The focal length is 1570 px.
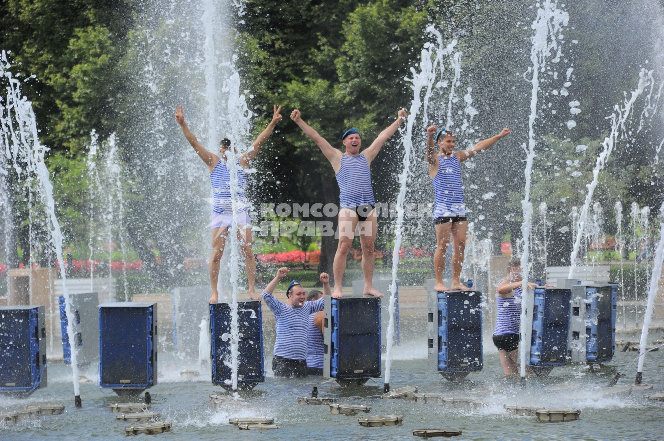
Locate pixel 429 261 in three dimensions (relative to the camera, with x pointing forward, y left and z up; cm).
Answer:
(5866, -364, -153)

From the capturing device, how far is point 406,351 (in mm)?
21734

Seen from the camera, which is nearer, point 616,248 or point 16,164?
point 16,164

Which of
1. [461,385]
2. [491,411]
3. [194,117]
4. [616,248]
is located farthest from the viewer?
[616,248]

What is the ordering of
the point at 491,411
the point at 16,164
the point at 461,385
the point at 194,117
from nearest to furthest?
the point at 491,411, the point at 461,385, the point at 194,117, the point at 16,164

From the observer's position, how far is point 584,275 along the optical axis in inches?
1219

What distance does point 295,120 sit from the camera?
15977 millimetres

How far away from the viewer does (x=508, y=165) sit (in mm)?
38781

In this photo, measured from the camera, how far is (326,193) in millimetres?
42000

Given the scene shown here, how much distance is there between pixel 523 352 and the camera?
15.9m

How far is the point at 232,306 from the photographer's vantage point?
14.7m

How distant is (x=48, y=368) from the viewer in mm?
20391

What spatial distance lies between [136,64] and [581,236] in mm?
16415

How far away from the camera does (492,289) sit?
29.9 meters

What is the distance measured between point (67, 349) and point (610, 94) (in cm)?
2088

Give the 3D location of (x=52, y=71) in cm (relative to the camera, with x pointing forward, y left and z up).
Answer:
(3797, 675, 359)

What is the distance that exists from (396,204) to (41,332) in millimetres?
24626

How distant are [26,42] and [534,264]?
14.5 meters

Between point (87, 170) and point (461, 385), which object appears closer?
point (461, 385)

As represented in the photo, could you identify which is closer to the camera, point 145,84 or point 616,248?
point 145,84

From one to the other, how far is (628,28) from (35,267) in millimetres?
14618

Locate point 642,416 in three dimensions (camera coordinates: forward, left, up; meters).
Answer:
(12.37, -2.44, -1.54)

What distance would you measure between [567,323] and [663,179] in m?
23.9
